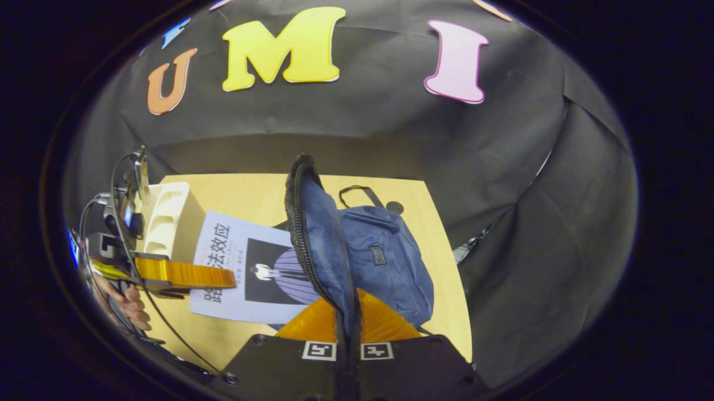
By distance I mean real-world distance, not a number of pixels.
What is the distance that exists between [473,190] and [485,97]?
0.334 m

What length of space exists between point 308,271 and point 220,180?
58.2cm

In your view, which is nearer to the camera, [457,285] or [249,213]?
[457,285]

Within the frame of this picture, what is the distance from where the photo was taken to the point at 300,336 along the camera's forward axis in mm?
72

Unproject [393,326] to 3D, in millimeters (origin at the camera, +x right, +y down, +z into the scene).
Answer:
(21, 78, 84)

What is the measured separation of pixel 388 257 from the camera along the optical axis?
353mm

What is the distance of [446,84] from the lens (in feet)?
1.036

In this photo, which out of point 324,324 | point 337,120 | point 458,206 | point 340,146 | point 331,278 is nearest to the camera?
point 324,324

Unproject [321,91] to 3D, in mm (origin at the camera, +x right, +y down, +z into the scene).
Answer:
(-79, -286, 373)

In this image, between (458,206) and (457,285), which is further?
(458,206)

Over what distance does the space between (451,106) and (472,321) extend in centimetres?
97.3

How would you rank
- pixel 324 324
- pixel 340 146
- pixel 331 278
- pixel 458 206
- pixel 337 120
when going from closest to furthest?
pixel 324 324, pixel 331 278, pixel 337 120, pixel 340 146, pixel 458 206

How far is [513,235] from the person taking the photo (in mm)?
522

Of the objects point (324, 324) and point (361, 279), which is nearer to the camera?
point (324, 324)

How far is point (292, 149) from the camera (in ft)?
1.560

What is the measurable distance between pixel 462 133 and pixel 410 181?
237 millimetres

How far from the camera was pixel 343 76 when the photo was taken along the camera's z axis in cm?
34.7

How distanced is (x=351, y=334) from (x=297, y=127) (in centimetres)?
47.4

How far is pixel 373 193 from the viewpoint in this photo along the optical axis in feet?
1.732

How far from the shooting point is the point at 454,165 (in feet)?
1.661

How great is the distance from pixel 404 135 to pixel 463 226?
0.469 metres

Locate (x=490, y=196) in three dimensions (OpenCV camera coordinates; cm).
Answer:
(43.5, -2.2, 52.5)

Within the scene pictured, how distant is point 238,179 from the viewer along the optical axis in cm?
51.2
